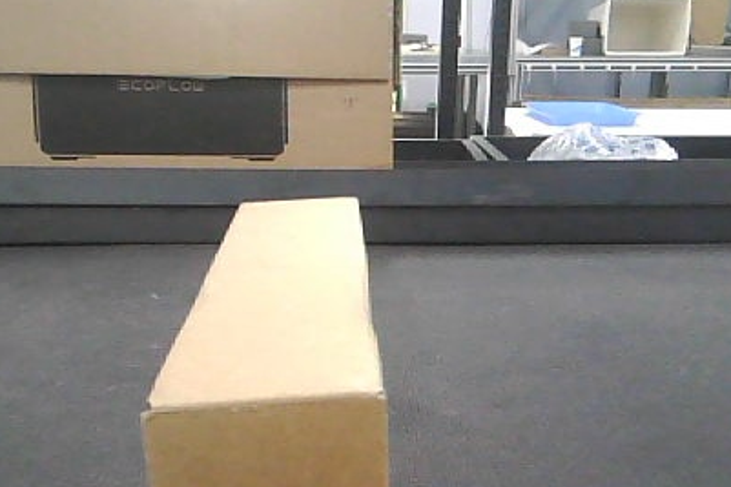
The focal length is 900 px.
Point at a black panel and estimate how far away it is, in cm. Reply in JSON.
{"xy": [146, 86], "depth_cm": 89.9}
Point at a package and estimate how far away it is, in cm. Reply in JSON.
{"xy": [268, 396], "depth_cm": 19.5}
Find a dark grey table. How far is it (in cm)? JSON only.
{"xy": [702, 453], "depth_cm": 50.6}
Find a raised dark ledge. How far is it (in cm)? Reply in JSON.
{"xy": [664, 203], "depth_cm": 93.8}
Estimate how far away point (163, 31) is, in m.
0.885
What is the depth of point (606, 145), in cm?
166.5
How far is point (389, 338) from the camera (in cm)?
67.6
